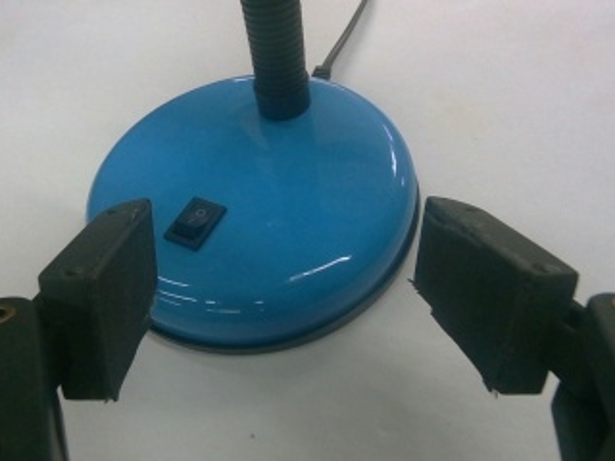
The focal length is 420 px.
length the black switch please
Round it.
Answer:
2 cm
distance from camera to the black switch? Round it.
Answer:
15 cm
